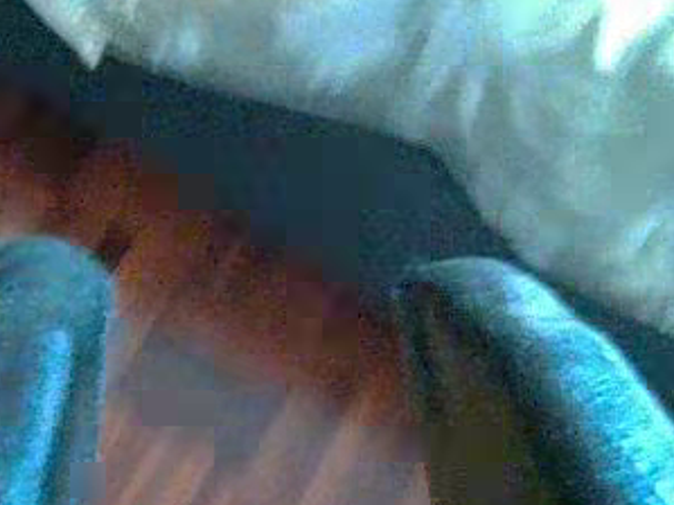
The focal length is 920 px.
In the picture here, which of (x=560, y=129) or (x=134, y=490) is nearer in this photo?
(x=560, y=129)

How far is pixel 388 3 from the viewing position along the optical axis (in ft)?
1.570

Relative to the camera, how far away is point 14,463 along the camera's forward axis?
58 mm

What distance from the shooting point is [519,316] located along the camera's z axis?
81mm

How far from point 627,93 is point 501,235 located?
5.21 inches

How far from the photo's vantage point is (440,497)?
9.7cm

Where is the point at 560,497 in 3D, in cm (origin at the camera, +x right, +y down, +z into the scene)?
(1.5, 1.7, 6.6)

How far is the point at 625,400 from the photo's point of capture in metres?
0.070

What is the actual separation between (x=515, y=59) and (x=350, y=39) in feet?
0.294

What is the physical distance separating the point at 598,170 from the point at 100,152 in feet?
1.504

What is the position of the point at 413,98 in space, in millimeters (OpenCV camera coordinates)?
(42, -87, 523)

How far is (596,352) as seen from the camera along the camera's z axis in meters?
0.076

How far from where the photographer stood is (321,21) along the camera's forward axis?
0.502m

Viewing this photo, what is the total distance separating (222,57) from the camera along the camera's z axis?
1.785 feet

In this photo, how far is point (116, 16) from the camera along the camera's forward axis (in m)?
0.538

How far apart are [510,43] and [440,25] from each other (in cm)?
3.6

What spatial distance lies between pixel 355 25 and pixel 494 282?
1.404 ft

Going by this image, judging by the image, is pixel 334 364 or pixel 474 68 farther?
pixel 334 364

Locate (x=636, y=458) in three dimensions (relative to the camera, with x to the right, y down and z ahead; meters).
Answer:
(0.020, 0.014, 0.065)

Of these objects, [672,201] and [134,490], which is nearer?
[672,201]

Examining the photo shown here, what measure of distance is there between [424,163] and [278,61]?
0.109 meters
